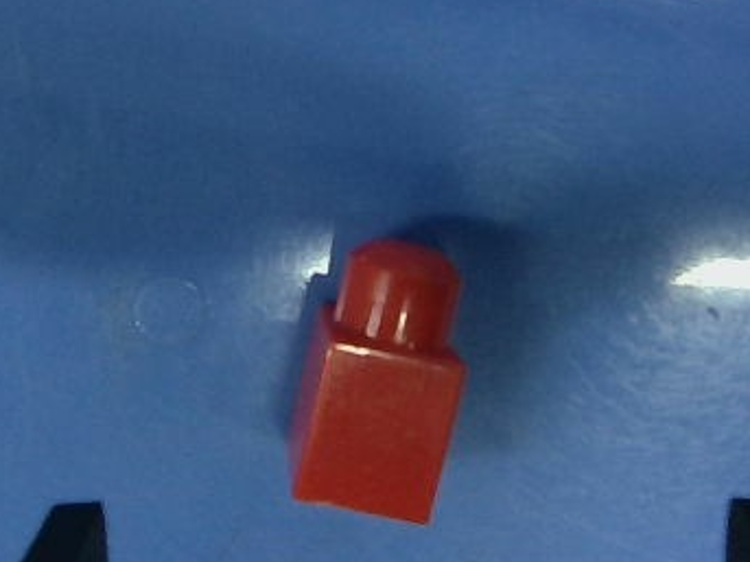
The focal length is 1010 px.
Question: how far do my fingers have to go to hit the red block at pixel (383, 377), each way
(Unit: meters) Roughly is fine.
Answer: left by 0.00m, up by 0.00m and forward by 0.05m

